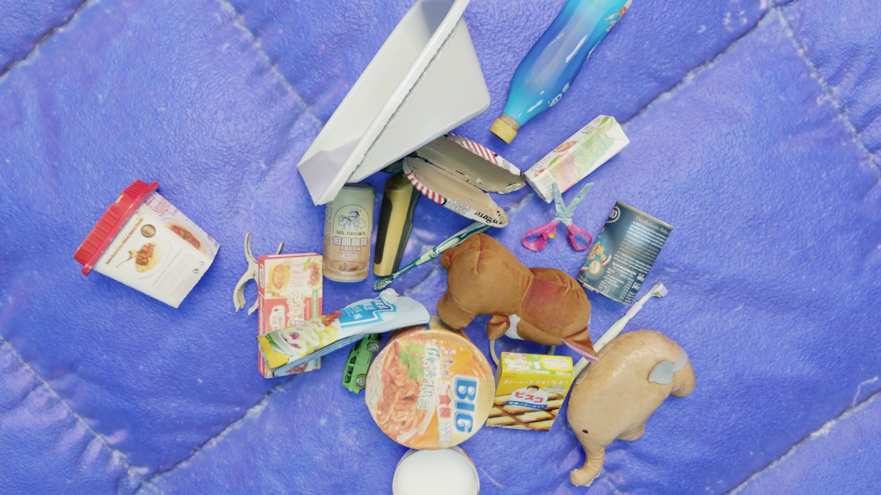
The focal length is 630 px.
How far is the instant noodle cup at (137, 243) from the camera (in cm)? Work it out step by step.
Edge pixels: (157, 182), (85, 274)
True size ≈ 14.0 cm
Apparent size = sqrt((157 - 85)^2 + (274 - 182)^2) = 117 px
Depth = focal length * true size / apparent size = 630 * 14.0 / 117 = 75.4 cm
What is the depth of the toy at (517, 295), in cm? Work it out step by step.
Edge pixels: (442, 256), (596, 359)
True size ≈ 22.4 cm
Apparent size = sqrt((596 - 442)^2 + (359 - 256)^2) = 185 px
Depth = focal length * true size / apparent size = 630 * 22.4 / 185 = 76.3 cm
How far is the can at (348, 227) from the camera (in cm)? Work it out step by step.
Edge pixels: (351, 184), (345, 282)
True size ≈ 12.0 cm
Apparent size = sqrt((351 - 345)^2 + (282 - 184)^2) = 98 px
Depth = focal length * true size / apparent size = 630 * 12.0 / 98 = 77.1 cm
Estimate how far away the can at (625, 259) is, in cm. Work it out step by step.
Edge pixels: (644, 213), (601, 294)
True size ≈ 11.4 cm
Apparent size = sqrt((644 - 601)^2 + (294 - 213)^2) = 92 px
Depth = focal length * true size / apparent size = 630 * 11.4 / 92 = 78.1 cm
